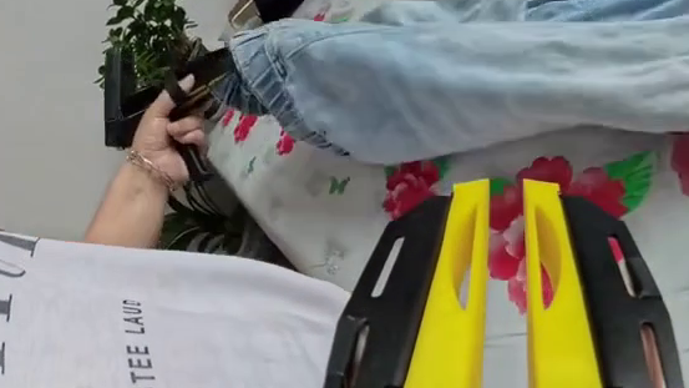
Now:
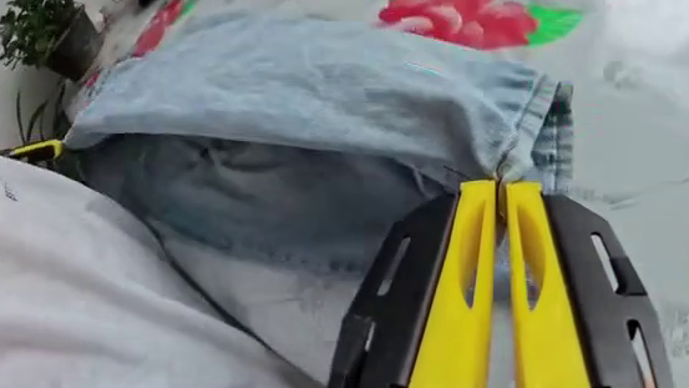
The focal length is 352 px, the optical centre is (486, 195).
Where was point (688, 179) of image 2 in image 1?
out of view
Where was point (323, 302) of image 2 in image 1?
out of view
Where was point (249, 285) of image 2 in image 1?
out of view
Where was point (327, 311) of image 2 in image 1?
out of view
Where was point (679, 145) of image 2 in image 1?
out of view
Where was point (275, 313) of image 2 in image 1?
out of view
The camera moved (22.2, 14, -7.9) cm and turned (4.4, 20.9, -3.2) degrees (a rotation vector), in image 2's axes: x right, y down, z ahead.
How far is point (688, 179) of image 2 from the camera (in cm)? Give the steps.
Match in image 1: out of view, so can't triangulate
Estimated depth ~ 31.9 cm
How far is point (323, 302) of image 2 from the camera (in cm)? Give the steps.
Match in image 1: out of view, so can't triangulate
Estimated depth ~ 32.6 cm
